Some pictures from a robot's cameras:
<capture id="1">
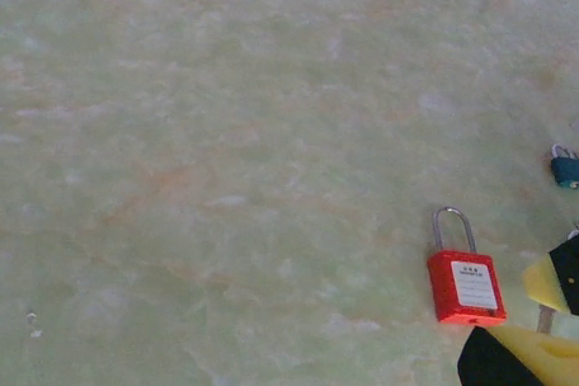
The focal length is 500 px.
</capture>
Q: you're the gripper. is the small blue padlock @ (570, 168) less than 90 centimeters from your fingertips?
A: yes
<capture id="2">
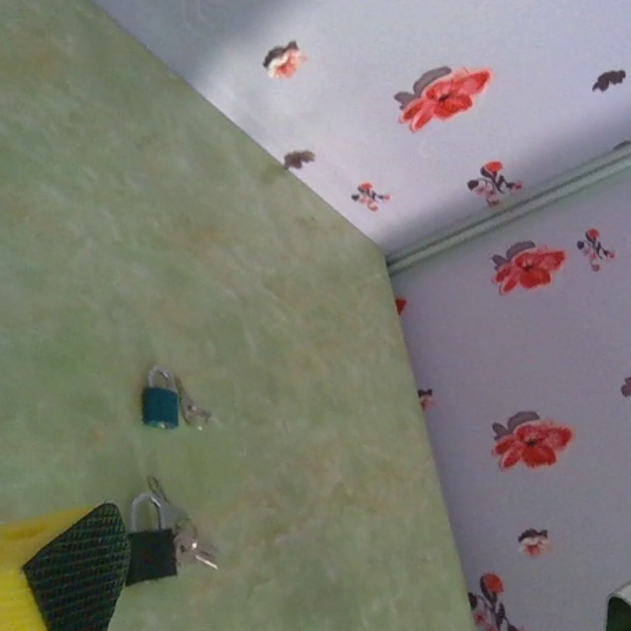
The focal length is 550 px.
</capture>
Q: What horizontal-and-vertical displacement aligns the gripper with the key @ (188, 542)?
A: 13.1 centimeters left, 21.9 centimeters down
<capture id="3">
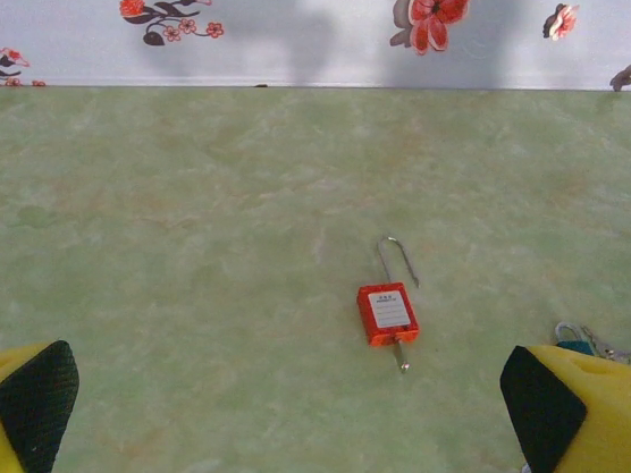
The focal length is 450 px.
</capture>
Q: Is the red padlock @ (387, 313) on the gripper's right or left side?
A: right
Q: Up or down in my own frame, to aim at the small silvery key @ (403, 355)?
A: down
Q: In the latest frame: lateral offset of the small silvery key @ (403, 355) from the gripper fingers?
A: 8.8 centimeters right
